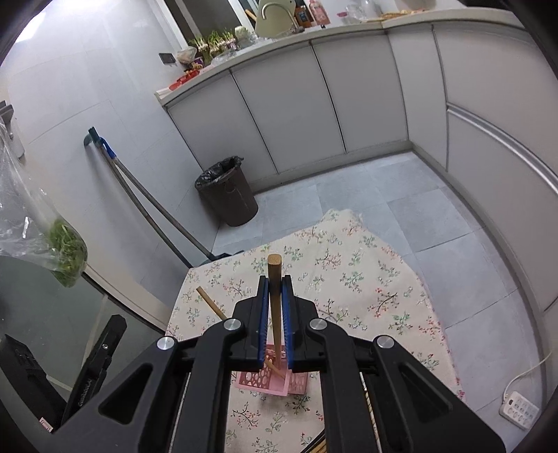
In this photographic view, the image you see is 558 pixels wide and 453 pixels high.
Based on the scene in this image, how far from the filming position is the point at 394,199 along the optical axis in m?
0.863

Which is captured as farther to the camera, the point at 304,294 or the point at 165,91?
the point at 165,91

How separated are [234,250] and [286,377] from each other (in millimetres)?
840

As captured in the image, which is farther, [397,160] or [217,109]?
[397,160]

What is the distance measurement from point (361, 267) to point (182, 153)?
104.4cm

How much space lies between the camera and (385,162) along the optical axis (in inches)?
42.53

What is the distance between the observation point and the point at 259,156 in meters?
1.143

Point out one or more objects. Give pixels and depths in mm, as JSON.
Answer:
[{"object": "thicker round wooden stick", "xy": [274, 296], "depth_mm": 125}]

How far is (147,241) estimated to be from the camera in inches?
27.17

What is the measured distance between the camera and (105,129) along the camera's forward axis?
541 mm

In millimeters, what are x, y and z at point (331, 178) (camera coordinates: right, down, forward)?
(316, -293, 1155)

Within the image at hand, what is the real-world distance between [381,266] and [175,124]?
1172 mm

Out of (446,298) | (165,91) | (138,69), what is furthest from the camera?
(165,91)

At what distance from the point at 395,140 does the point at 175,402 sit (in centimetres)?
134.9

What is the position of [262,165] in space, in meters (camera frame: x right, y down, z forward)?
(-0.074, -0.369, 1.187)

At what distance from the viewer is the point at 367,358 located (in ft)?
0.206

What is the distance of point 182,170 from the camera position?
3.305ft

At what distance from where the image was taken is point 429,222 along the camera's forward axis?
2.295 ft
